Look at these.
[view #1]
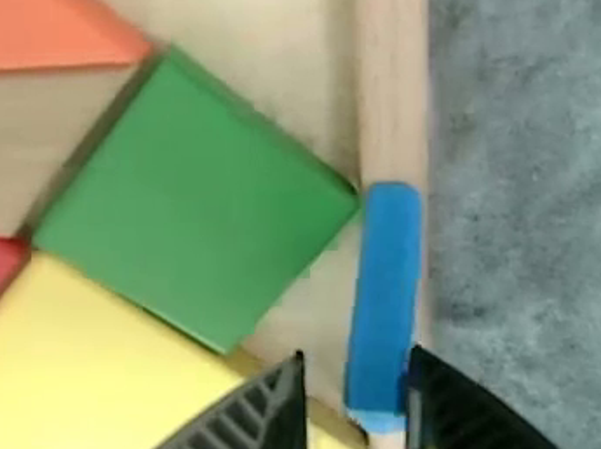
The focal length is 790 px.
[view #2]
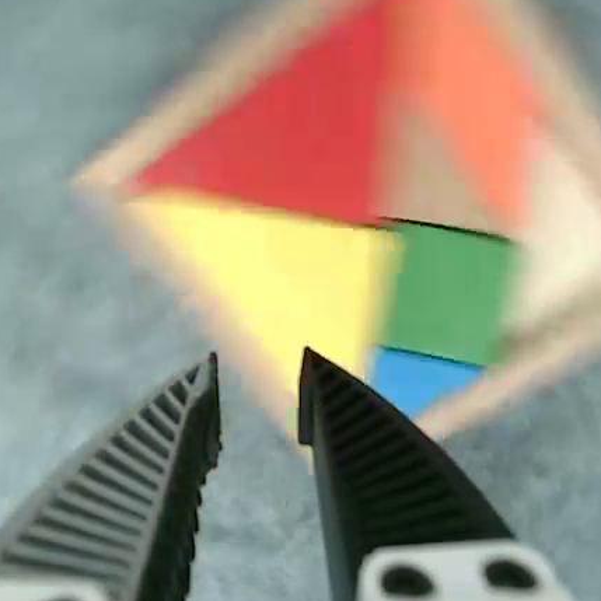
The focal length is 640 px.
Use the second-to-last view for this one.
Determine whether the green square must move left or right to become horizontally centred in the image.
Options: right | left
right
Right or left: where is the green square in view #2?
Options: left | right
right
